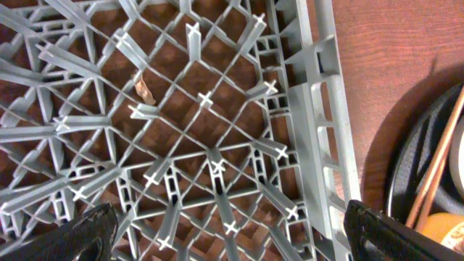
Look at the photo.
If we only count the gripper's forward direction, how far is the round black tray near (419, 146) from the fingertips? 197 mm
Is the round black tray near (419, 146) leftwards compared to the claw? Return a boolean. False
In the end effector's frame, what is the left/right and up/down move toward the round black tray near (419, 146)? Right 246 mm / down 80 mm
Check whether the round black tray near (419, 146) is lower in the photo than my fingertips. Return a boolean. False
